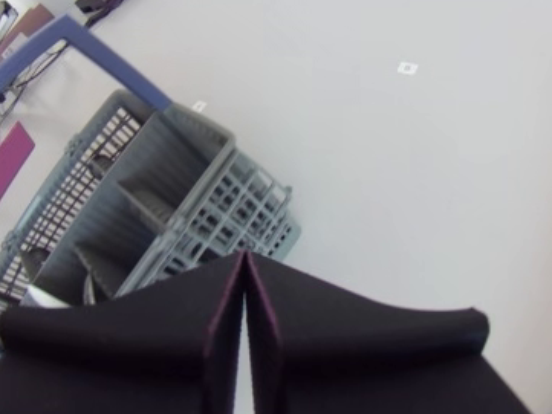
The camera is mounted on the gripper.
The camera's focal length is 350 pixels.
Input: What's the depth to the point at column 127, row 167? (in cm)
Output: Estimated at 25.0 centimetres.
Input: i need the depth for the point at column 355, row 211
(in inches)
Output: Looks like 10.1 inches.
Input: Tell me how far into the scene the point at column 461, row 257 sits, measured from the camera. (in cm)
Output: The camera is 20.9 centimetres from the point at column 461, row 257.
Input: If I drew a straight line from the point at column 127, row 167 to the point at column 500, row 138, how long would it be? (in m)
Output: Close to 0.294 metres.
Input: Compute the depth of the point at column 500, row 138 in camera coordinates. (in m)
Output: 0.229 metres, roughly.
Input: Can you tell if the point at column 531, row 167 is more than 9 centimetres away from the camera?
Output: Yes.
